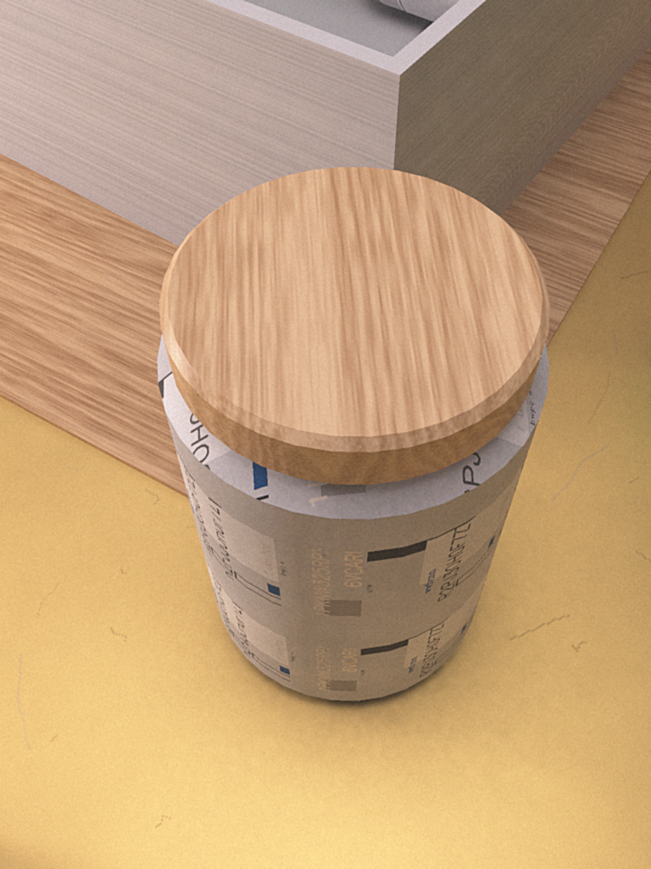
Which is nearer to us in this shot, pixel 203,131 or pixel 292,333?
Pixel 292,333.

Which is nearer to us in this shot, the jar at pixel 352,417 or pixel 130,12?
The jar at pixel 352,417.

Which is nearer to us in this shot, pixel 430,458 or pixel 490,3?
Pixel 430,458.

Give me the depth of pixel 471,368. [cm]
16.0cm.

Estimate the distance that separates the jar at pixel 352,417 and pixel 358,333. [cm]
2.0cm.

